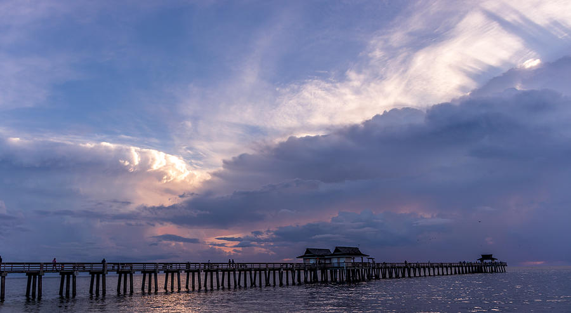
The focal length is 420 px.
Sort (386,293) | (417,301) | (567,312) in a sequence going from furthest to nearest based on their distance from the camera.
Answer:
(386,293) > (417,301) > (567,312)

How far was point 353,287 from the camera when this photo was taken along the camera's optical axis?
64.6 m

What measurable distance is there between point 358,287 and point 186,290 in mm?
25866

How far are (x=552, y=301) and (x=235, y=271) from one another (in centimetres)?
3911

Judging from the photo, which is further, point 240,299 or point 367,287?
point 367,287

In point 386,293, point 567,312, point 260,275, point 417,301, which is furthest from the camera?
point 260,275

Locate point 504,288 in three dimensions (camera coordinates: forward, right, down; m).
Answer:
(65.75, 34.28, 20.64)

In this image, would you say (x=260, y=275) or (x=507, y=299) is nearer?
(x=507, y=299)

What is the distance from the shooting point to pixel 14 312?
36625mm

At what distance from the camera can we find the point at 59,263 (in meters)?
45.8

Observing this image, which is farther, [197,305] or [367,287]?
[367,287]

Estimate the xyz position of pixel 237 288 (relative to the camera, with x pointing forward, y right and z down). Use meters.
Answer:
(63.06, -7.19, 19.80)

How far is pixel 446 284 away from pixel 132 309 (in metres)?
57.4

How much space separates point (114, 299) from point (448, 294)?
40.9 metres

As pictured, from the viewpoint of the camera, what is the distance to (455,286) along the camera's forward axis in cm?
6969

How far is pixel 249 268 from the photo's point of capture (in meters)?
61.6

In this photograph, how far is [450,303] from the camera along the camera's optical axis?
43156mm

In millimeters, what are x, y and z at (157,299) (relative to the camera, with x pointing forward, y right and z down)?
(47281, -14379, 16055)

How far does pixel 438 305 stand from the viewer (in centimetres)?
4162

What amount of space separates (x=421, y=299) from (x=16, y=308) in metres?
41.2

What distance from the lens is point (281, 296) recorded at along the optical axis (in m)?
50.1

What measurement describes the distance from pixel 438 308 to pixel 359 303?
7.71 metres

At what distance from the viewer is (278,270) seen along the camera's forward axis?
66.0 m
